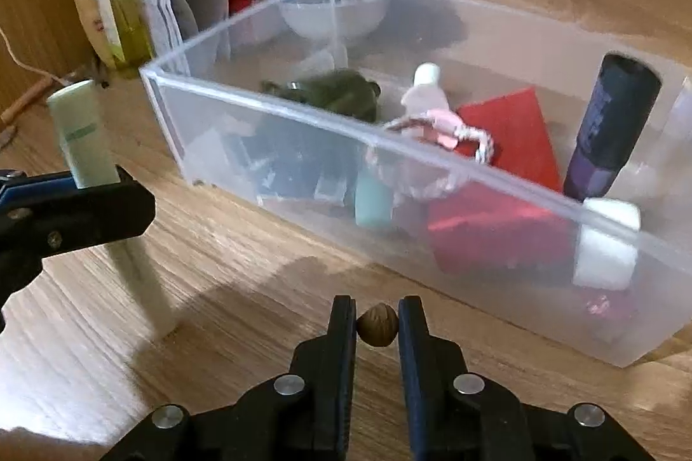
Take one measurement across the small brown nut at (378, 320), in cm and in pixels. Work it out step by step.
Physical size: about 1.4 cm
Opposite edges: (378, 303), (378, 347)
Size in the image = 347 - 303 = 44 px
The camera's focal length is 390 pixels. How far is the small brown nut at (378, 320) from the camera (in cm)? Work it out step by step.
Distance from the camera = focal length * physical size / size in the image = 390 * 1.4 / 44 = 12.4 cm
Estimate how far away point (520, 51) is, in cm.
21.9
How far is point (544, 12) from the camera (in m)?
0.286
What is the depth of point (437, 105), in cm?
23.2
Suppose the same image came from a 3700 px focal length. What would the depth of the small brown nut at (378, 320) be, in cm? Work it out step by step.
Distance from the camera = focal length * physical size / size in the image = 3700 * 1.4 / 44 = 117.7 cm
